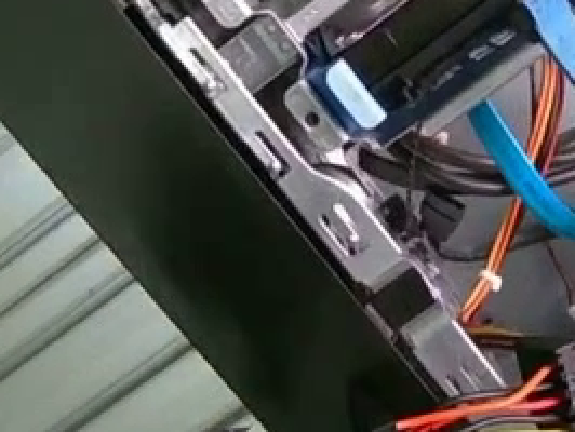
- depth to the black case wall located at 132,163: 0.18 m
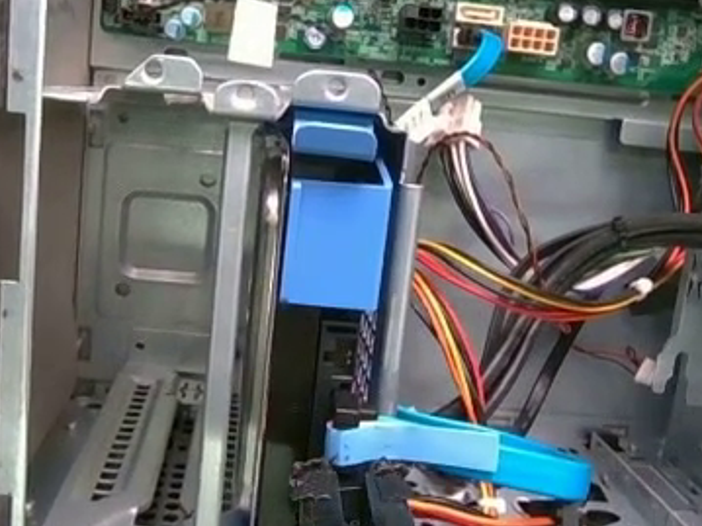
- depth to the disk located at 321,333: 0.17 m
